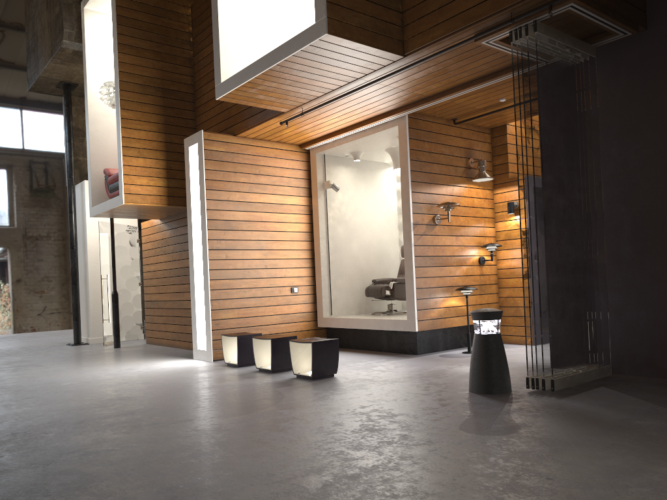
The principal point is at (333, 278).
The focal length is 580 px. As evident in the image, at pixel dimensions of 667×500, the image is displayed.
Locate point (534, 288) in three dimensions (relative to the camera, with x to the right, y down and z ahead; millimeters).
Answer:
(1638, 81, 4702)

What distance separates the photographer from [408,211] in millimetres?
7177

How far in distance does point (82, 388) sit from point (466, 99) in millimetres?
5344

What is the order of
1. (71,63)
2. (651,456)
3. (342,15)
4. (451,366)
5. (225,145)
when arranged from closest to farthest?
(651,456) < (342,15) < (451,366) < (225,145) < (71,63)

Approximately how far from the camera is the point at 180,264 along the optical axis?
947 centimetres

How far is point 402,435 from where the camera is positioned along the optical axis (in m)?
3.59

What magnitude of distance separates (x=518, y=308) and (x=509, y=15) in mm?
4328

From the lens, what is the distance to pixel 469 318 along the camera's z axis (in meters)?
7.80

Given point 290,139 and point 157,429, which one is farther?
point 290,139

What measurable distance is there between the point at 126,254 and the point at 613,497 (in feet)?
34.4

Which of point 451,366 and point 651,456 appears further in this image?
point 451,366

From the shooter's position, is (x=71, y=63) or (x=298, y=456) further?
(x=71, y=63)

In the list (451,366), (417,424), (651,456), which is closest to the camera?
(651,456)

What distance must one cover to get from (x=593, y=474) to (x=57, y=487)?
8.63ft

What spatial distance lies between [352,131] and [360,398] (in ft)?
13.9

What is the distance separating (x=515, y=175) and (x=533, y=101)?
356 cm

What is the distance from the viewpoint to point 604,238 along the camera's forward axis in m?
5.19

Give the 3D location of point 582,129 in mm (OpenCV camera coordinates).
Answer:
(2165, -1295, 5014)

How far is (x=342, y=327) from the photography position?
824 cm

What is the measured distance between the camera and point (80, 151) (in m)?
12.0

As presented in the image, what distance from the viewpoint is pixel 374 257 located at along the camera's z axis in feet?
30.5

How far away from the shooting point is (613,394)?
448cm

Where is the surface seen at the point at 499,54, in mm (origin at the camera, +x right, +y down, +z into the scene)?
(1571, -2128, 5468)
